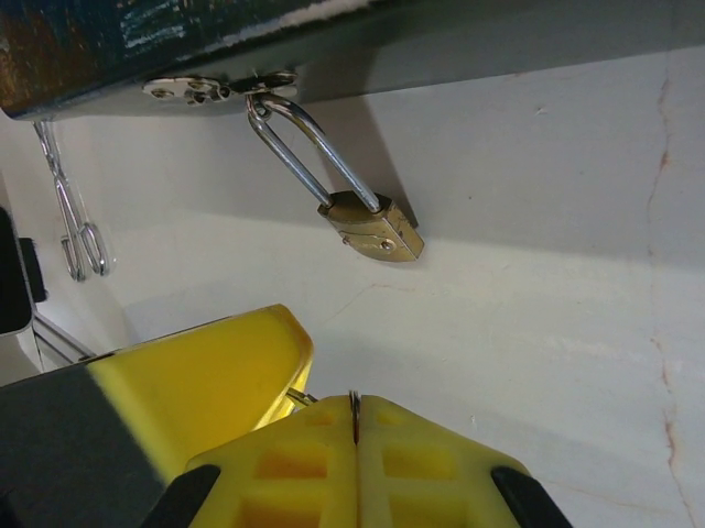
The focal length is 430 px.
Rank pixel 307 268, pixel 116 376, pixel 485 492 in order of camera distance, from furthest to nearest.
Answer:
pixel 307 268 → pixel 116 376 → pixel 485 492

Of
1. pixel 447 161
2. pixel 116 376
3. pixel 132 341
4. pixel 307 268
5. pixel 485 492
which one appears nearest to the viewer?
pixel 485 492

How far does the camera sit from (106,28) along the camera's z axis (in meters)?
0.096

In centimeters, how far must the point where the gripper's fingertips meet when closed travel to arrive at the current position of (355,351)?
9.9

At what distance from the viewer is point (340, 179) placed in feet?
0.570

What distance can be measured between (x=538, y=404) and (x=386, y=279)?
0.069 meters

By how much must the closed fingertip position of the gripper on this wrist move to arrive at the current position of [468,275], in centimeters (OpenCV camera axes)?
(3.9, -3.0, 5.3)

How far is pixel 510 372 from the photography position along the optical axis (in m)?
0.145

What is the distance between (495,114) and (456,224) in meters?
0.036

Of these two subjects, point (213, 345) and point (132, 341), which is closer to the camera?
point (213, 345)

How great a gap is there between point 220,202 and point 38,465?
165 mm

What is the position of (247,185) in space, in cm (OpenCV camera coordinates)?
(-5.1, -3.9, 21.4)

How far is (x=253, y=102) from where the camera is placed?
10.9 cm

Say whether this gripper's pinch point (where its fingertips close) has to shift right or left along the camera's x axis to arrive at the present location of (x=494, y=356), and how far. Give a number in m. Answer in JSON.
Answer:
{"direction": "right", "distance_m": 0.048}

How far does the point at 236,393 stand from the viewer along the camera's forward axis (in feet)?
0.297

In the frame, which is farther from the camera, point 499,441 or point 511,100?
point 499,441

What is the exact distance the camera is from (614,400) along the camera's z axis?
12.5 centimetres

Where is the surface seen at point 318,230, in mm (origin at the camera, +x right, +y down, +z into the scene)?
(-14, -15, 189)

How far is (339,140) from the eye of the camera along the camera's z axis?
16.9cm

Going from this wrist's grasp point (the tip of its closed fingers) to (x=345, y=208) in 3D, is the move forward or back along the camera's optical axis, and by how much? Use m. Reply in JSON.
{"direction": "forward", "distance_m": 0.050}

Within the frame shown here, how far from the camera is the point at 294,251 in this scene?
20.3cm

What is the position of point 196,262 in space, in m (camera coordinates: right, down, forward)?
(-0.095, -0.001, 0.266)

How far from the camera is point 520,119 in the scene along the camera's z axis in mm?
124

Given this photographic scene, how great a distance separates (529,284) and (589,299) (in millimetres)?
17

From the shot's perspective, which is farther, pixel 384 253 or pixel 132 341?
pixel 132 341

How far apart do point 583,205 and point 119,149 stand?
29.7 centimetres
